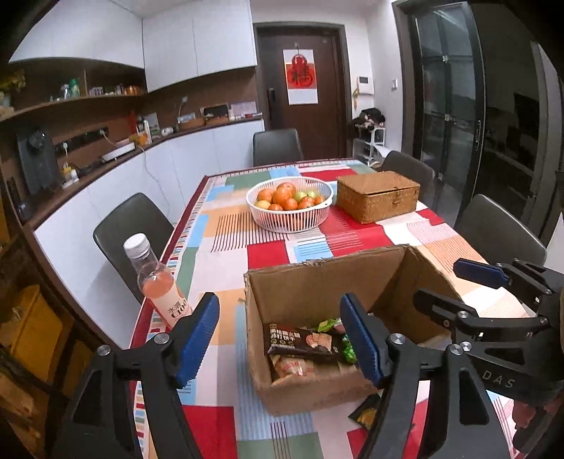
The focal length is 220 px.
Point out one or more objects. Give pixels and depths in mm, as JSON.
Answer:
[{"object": "wicker box", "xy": [377, 196], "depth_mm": 546}, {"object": "cardboard box", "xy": [314, 282], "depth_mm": 278}, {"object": "white fruit basket", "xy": [289, 207], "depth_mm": 566}, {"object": "dark packet", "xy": [303, 341], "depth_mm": 276}, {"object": "drink bottle", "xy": [155, 282], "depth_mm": 293}]

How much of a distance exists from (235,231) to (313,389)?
1.708ft

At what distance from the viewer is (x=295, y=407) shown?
7.44 inches

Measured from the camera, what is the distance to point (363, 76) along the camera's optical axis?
172.6 centimetres

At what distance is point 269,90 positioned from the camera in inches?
75.57

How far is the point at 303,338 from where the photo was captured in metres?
0.280

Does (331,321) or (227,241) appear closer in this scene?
(331,321)

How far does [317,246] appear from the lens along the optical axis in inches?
20.74

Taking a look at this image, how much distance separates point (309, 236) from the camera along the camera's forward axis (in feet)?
1.838

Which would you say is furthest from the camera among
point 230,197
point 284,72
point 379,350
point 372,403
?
point 284,72

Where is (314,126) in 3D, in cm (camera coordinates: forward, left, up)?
(221.1, -39.3, 129.2)

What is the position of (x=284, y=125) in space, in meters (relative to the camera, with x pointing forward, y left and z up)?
(2.175, -0.055, 1.268)

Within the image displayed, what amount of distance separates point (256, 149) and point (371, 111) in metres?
1.344

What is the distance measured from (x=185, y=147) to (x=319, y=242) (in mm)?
1743

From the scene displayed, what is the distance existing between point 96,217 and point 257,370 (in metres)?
1.058

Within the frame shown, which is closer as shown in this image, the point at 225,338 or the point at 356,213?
the point at 225,338

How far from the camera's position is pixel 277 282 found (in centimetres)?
27.0

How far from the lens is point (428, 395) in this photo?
0.668 feet
